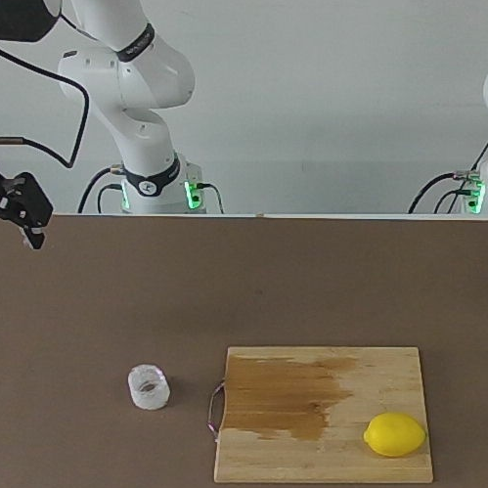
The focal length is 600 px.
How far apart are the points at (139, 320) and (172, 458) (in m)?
0.281
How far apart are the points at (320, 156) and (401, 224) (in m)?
0.761
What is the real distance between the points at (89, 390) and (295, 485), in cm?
38.4
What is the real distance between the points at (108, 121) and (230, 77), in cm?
61.6
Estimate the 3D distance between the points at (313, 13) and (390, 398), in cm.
108.6
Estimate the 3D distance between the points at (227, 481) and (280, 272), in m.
0.431
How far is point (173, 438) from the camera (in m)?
0.949
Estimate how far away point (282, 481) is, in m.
0.903
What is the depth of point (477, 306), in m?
1.114
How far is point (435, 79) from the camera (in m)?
1.692
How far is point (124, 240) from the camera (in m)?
1.206
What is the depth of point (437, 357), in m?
1.047
